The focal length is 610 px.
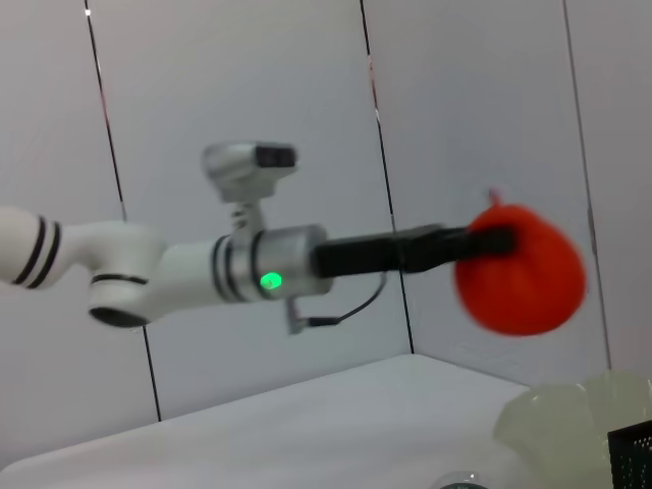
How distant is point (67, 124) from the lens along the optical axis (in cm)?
82.3

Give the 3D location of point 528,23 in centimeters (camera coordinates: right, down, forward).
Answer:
(20.7, -23.6, 66.1)

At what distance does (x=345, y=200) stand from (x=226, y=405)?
35.4 centimetres

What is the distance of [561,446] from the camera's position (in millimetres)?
527

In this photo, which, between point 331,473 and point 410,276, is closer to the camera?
point 331,473

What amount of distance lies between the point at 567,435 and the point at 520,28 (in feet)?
1.384

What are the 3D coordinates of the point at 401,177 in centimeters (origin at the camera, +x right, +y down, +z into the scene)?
(10.6, -10.5, 95.0)

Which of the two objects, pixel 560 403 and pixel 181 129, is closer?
pixel 560 403

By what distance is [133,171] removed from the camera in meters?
0.852

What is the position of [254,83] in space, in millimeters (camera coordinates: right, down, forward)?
(-116, -240, 911)

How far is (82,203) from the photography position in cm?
83.0

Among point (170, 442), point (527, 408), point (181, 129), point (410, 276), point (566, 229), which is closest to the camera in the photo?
point (527, 408)

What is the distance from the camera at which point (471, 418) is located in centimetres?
69.0

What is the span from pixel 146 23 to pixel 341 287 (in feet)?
1.548

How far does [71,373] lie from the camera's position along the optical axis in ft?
2.720

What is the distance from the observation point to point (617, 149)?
58.5 centimetres

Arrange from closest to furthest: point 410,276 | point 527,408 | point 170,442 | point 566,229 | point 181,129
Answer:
point 527,408, point 566,229, point 170,442, point 181,129, point 410,276

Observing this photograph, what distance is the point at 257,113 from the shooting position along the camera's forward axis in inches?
35.92

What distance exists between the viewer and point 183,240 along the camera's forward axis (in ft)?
2.877

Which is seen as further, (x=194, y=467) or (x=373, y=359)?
(x=373, y=359)

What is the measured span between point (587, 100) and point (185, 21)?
557mm

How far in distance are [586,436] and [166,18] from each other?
0.737 meters

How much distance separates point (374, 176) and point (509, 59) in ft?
1.083
